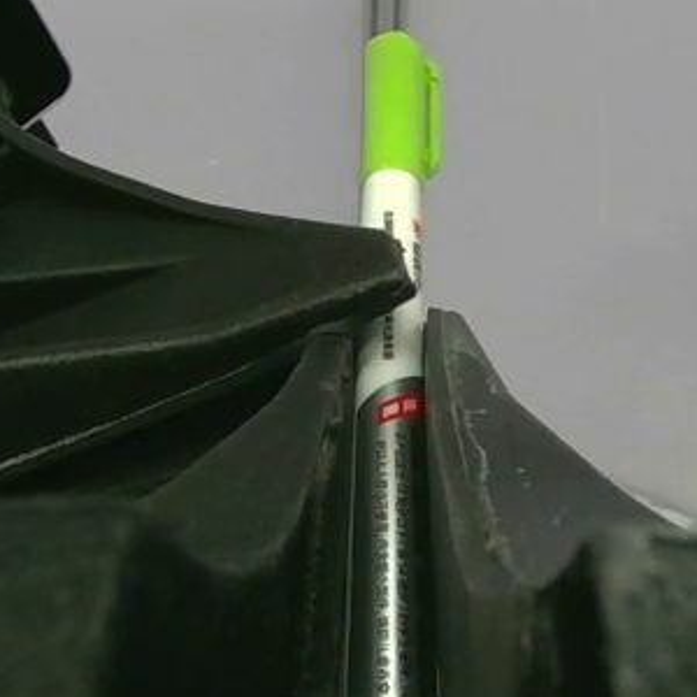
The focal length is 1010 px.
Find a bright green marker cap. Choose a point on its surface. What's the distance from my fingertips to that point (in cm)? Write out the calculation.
Where the fingertips would meet: pixel (394, 339), depth ≈ 14.9 cm
Bright green marker cap: pixel (400, 75), depth ≈ 18.8 cm
Ahead = object depth - fingertip depth = 18.8 - 14.9 = 3.9 cm
Right of the fingertips ≈ 0.1 cm
Down from the fingertips ≈ -4.4 cm
Straight-line distance = √(ahead² + right² + down²) = √(3.9² + 0.1² + (-4.4)²) = 5.9 cm
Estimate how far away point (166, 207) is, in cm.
16.2
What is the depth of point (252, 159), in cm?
84.6
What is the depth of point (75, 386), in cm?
13.4
